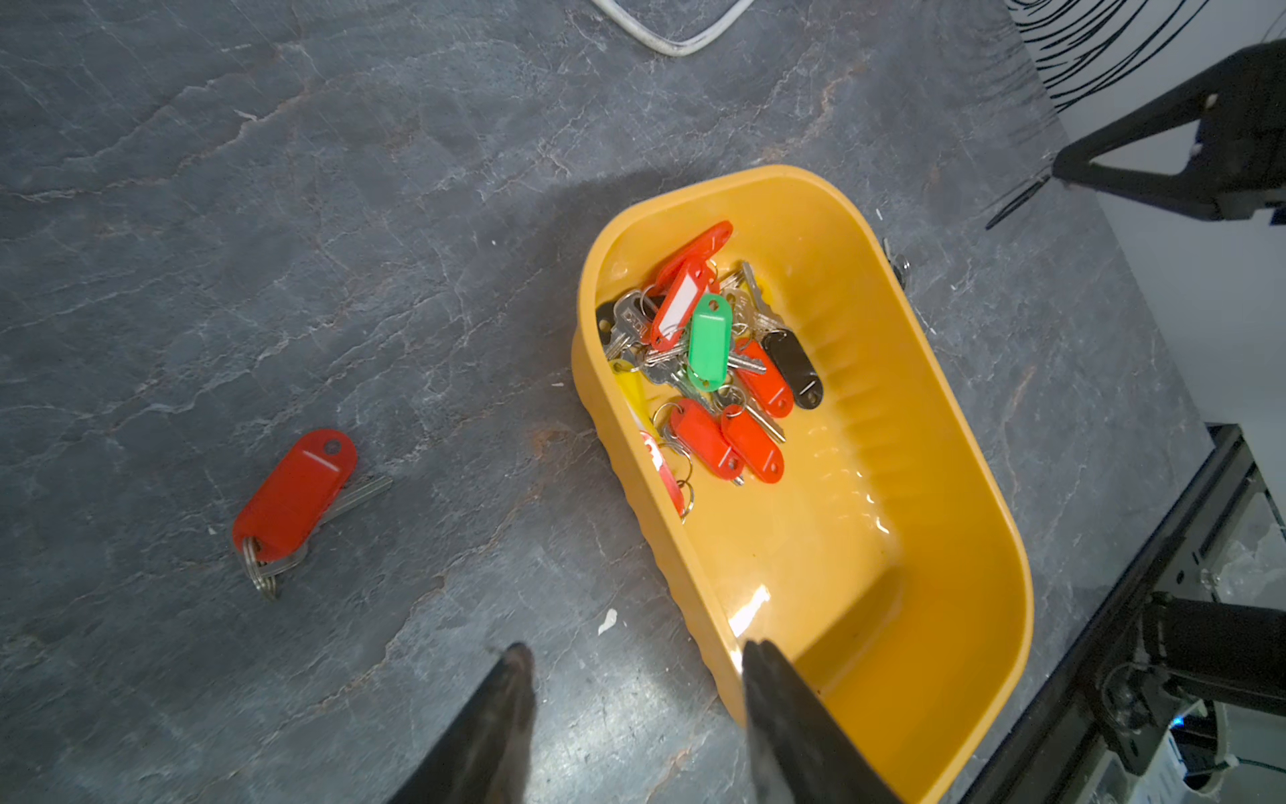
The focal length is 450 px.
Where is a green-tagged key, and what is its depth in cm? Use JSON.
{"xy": [712, 319], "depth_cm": 23.8}
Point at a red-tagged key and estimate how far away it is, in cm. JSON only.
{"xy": [757, 450], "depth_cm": 24.1}
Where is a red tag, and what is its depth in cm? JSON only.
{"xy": [278, 517], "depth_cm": 16.4}
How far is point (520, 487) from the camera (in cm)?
20.2
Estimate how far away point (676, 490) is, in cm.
21.7
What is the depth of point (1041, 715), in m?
0.29
